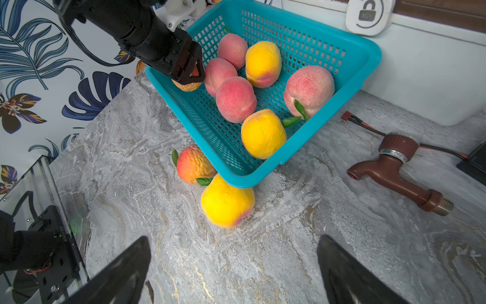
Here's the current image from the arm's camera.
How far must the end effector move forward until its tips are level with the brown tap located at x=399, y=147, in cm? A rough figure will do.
approximately 15 centimeters
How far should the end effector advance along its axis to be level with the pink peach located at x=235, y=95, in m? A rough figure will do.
approximately 0.24 meters
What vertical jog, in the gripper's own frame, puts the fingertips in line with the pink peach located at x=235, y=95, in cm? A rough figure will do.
up: 3 centimeters
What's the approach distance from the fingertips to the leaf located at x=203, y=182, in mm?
approximately 159 millimeters
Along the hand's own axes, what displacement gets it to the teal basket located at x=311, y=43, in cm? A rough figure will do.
right: 13 centimeters, up: 11 centimeters, forward: 27 centimeters
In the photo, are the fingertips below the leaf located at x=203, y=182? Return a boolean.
true
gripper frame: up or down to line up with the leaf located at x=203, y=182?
down
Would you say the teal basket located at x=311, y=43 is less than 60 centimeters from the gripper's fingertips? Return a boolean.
true
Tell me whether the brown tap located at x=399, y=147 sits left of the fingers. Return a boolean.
false
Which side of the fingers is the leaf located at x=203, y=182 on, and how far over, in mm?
left: 54 millimeters
